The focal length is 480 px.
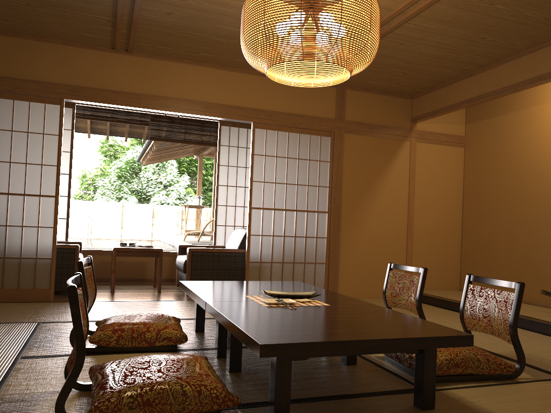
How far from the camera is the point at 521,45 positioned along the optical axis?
423cm

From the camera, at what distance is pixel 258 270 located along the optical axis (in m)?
8.04

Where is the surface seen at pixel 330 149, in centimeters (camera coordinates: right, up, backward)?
(64, 78, -556)

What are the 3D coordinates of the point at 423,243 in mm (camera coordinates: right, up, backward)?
(1844, -341, -5958)

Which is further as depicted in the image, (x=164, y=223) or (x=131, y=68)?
(x=164, y=223)

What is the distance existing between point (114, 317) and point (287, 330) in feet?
5.22

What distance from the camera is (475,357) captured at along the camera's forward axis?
2610mm

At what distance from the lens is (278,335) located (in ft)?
6.32

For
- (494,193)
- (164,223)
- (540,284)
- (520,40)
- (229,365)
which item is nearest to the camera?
(229,365)

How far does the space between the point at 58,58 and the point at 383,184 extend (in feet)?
12.4

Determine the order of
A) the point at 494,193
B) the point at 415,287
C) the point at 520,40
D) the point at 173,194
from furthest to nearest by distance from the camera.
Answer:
the point at 173,194 > the point at 494,193 > the point at 520,40 > the point at 415,287

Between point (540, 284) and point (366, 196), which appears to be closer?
point (540, 284)

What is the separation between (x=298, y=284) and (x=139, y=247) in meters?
2.51

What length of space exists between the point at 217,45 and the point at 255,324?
3.23 m

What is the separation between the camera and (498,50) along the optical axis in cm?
437

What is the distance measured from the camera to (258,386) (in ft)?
7.78

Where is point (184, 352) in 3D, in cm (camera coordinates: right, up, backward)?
(-56, -84, -294)

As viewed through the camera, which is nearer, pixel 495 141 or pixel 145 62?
pixel 145 62

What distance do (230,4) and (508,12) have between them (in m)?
2.11

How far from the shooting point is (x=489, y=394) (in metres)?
2.39

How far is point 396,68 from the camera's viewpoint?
4935 millimetres

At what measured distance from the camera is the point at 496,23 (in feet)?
12.5

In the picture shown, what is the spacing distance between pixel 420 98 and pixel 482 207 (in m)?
1.54
